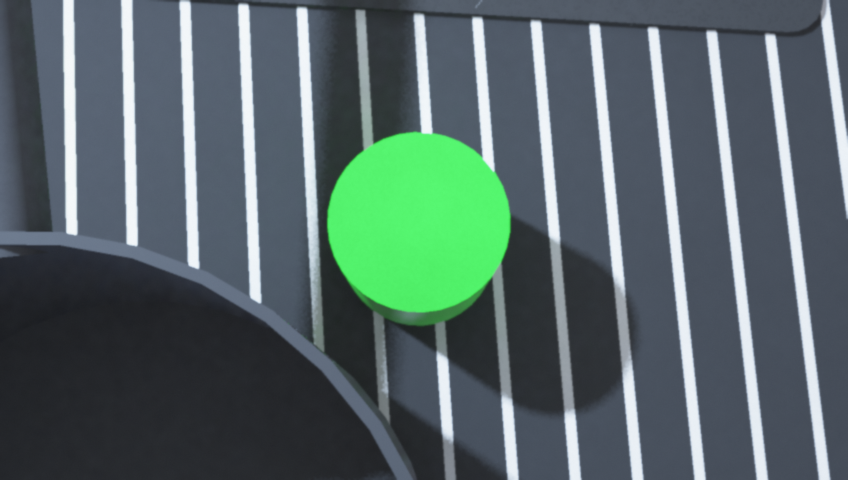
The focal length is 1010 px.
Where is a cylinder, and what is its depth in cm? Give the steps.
Position in the image: (418, 227)
Edge pixels: (340, 178), (492, 273)
Span in pixels = √((492 − 340)² + (273 − 178)²) = 179 px
Physical span ≈ 5.1 cm
Distance = focal length × physical span / span in pixels = 1010 × 5.1 / 179 = 28.8 cm
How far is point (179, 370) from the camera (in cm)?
33.6
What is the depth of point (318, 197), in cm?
34.9
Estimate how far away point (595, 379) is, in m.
0.340
